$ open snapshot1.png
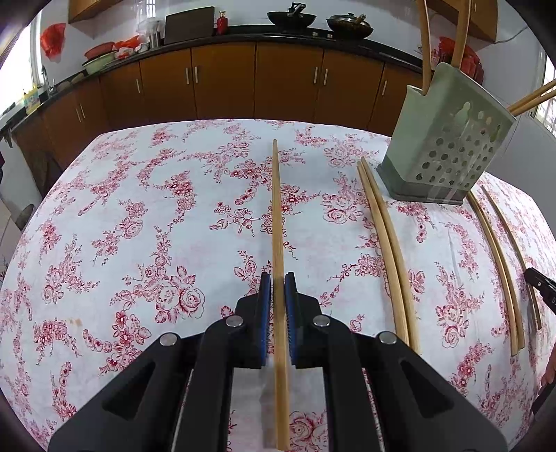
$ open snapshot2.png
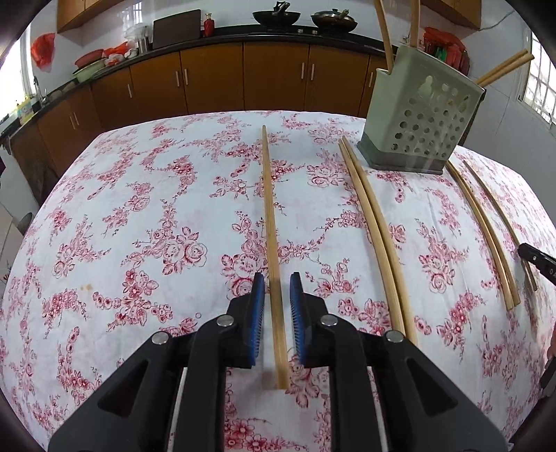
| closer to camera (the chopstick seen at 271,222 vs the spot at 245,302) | the spot at 245,302 |
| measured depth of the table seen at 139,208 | 16.7cm |
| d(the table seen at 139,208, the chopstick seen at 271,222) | 12.2cm |
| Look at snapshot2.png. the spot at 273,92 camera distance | 113.5cm |
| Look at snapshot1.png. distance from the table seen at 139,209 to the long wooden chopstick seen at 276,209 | 12.3cm |
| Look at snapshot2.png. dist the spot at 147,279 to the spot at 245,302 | 8.2cm |
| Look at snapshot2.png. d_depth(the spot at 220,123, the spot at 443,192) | 6.0cm |
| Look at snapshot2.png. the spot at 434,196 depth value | 19.6cm |
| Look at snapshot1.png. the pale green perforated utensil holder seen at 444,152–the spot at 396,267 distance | 11.9cm |
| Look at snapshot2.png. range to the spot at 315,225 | 16.2cm |
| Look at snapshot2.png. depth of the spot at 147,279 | 12.6cm |
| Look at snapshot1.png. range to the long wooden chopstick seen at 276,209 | 16.6cm |
